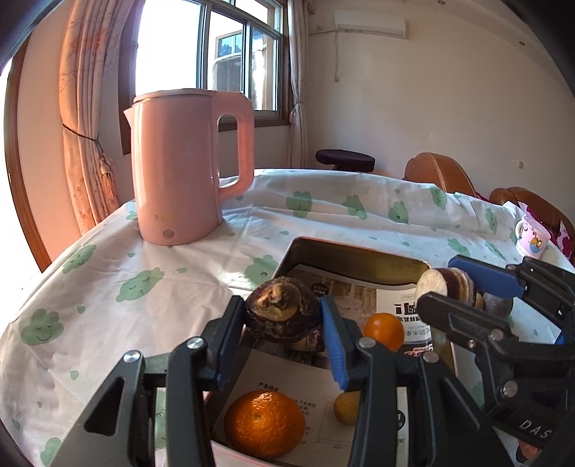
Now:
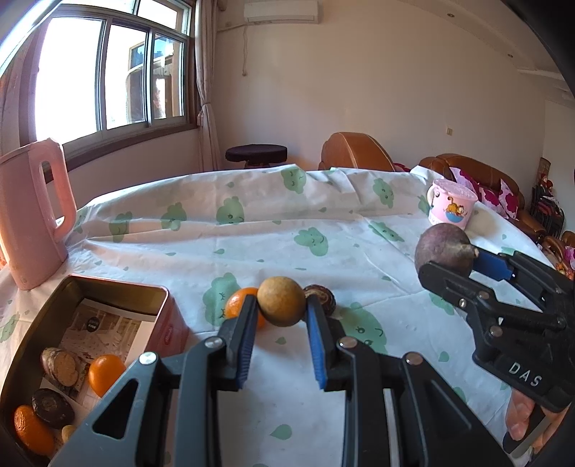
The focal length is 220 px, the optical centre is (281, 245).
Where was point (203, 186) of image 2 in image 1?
[376, 187]
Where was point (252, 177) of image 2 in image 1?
[411, 189]
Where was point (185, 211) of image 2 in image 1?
[363, 205]
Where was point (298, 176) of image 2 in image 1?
[441, 196]
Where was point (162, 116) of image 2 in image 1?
[259, 108]
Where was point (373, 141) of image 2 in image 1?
[458, 167]
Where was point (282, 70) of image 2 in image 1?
[372, 81]
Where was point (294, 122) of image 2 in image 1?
[382, 134]
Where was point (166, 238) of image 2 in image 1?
[352, 224]
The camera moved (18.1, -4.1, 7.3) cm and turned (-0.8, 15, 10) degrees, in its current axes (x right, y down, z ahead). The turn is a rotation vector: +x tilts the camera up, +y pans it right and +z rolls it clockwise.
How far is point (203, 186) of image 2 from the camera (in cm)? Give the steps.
Same point in image 1: (376, 187)
Lens distortion: too large to triangulate
Estimated depth ≈ 33.4 cm
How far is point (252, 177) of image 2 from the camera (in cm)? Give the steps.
Same point in image 1: (411, 189)
Lens distortion: too large to triangulate
Estimated depth ≈ 35.3 cm
